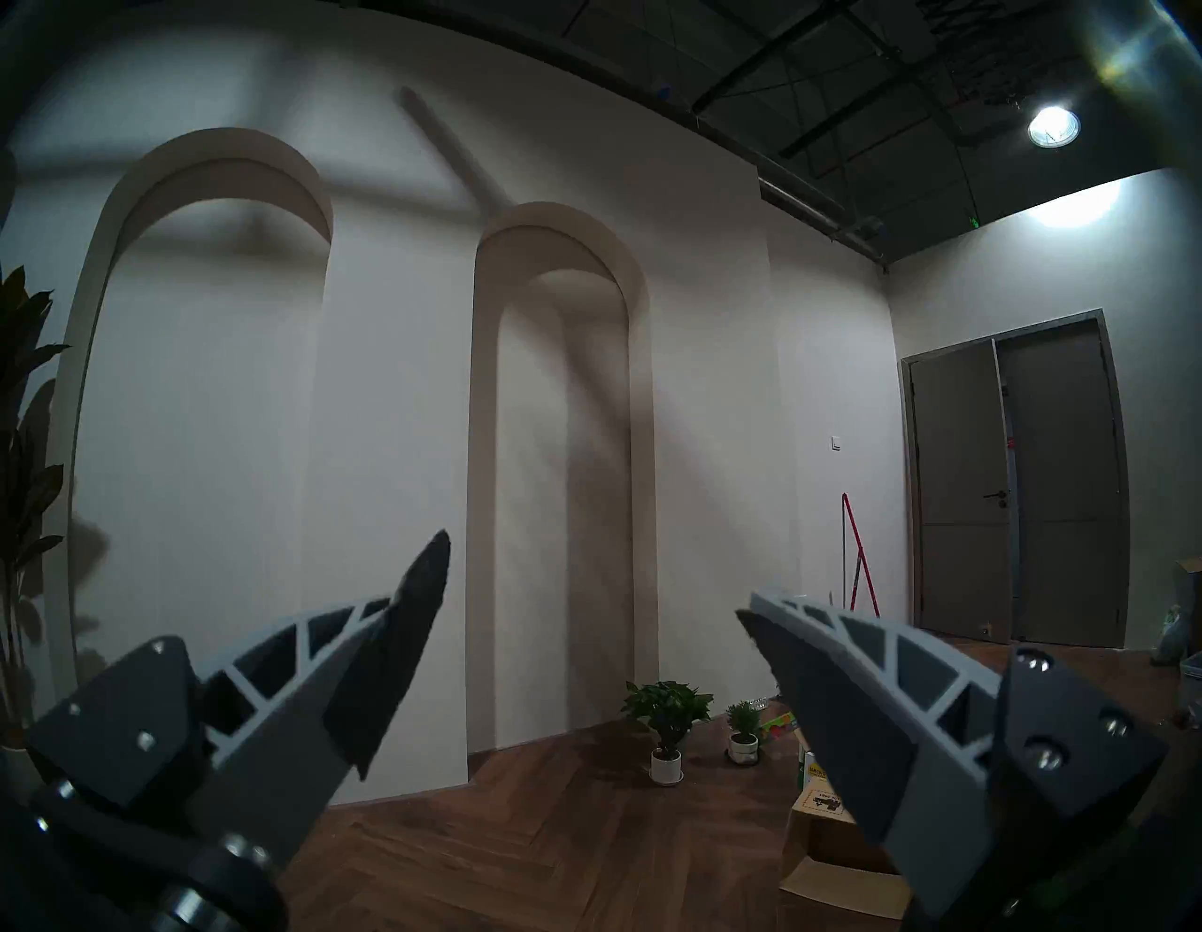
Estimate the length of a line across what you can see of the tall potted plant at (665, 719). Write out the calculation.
Actual size ≈ 33.9 cm
Edges: (654, 780), (672, 681)
Apparent size = √((672 - 654)² + (780 - 681)²) = 101 px
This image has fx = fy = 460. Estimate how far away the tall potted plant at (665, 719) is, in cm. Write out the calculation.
Distance from the camera = focal length · actual size / apparent size = 460 · 33.9 / 101 = 154.4 cm
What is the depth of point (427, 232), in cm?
156.3
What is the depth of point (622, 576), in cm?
203.7
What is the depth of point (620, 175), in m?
2.051
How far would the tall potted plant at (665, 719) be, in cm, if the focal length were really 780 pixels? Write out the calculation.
Distance from the camera = focal length · actual size / apparent size = 780 · 33.9 / 101 = 261.8 cm
